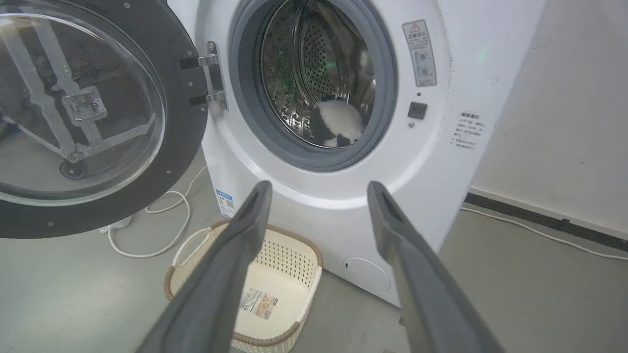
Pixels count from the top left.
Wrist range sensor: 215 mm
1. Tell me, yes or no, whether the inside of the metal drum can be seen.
Yes, it can.
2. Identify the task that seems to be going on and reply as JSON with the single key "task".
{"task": "unloading or loading a washing machine"}
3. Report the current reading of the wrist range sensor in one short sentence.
The wrist range sensor reads 215 mm.
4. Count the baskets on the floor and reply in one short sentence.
There is one basket on the floor.
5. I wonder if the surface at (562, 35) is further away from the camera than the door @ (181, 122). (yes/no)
yes
